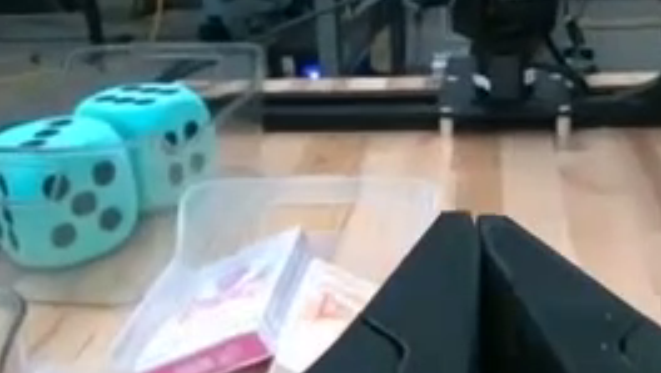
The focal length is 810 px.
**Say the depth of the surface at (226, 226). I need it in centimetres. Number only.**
46.7

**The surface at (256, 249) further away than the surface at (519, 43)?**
No

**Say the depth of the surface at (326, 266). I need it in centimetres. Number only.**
43.7

